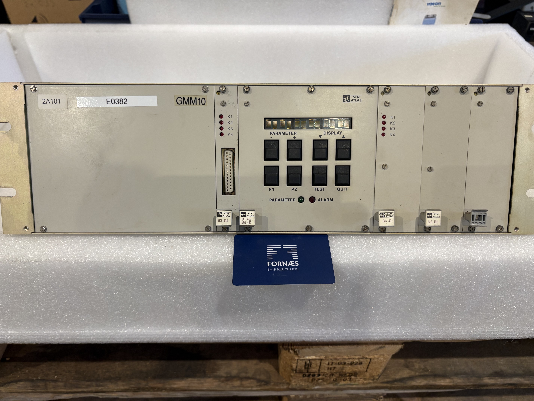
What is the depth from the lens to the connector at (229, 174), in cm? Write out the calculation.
Opposite edges: (228, 148), (228, 195)
True span across the line of sight ≈ 4.2 cm
Apparent span = 195 − 148 = 47 px
Focal length ≈ 400 px
Depth = focal length × true span / apparent span = 400 × 4.2 / 47 = 35.7 cm
